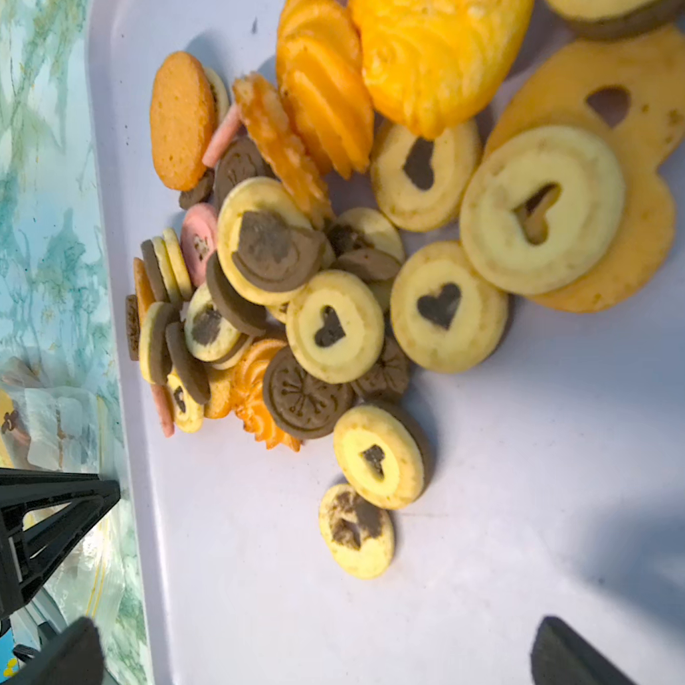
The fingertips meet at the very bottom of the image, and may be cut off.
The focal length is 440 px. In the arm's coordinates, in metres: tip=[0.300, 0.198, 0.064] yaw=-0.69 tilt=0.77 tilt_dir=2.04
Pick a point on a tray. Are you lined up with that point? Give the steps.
Tray: at (672, 493)
Going straight down, the gripper lands at: (428, 542)
Error right in the image ~ 0.054 m
Error up in the image ~ 0.030 m
Image right, in the arm's axes = (cos(yaw), sin(yaw)) = (cos(-0.69), sin(-0.69)) = (0.771, -0.637)
Image up, in the arm's axes = (-sin(yaw), cos(yaw)) = (0.637, 0.771)
Move = error right * image right + error up * image up = 0.054 * (0.771, -0.637) + 0.030 * (0.637, 0.771) = (0.061, -0.011) m
Target = tip + move = (0.300, 0.198) + (0.061, -0.011) = (0.361, 0.187) m
Distance to move = sqrt(0.061**2 + (-0.011)**2) = 0.062 m
Lined up (within 0.02 m)? 0.062 >= 0.02, so no
